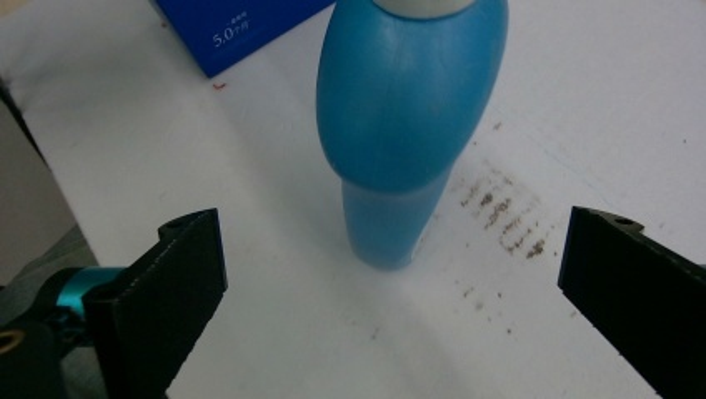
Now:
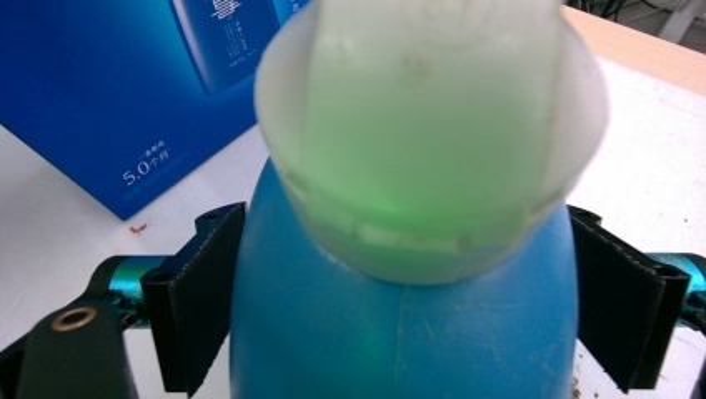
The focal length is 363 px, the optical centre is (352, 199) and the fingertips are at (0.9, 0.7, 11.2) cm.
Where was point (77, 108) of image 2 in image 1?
out of view
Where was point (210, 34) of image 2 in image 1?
out of view
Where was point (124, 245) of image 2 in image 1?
[207, 98]
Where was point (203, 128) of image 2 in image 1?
[277, 7]
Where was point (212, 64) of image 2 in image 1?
out of view
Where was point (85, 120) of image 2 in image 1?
out of view
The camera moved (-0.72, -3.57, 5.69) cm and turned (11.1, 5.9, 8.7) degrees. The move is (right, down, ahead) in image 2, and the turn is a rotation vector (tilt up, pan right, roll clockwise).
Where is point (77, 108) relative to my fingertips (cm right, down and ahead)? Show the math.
In image 1: out of view, so can't triangulate
Estimated depth ≈ 18.3 cm
Right of the camera = (x - centre x) × depth / focal length = (77 - 352) × 18.3 / 363 = -13.9 cm
Down from the camera = (y - centre y) × depth / focal length = (108 - 199) × 18.3 / 363 = -4.6 cm
From the fingertips = (right, down, depth) - fingertips = (-13.9, -4.6, 18.3) - (0.9, 0.7, 11.2) = (-14.8, -5.3, 7.1) cm
Is that point where the fingertips would close? no
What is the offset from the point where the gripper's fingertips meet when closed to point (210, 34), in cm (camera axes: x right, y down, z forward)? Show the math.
In image 1: out of view, so can't triangulate
Estimated depth ≈ 21.3 cm
Right of the camera = (x - centre x) × depth / focal length = (210 - 352) × 21.3 / 363 = -8.3 cm
Down from the camera = (y - centre y) × depth / focal length = (34 - 199) × 21.3 / 363 = -9.7 cm
From the fingertips = (right, down, depth) - fingertips = (-8.3, -9.7, 21.3) - (0.9, 0.7, 11.2) = (-9.2, -10.4, 10.1) cm
Is that point where the fingertips would close? no
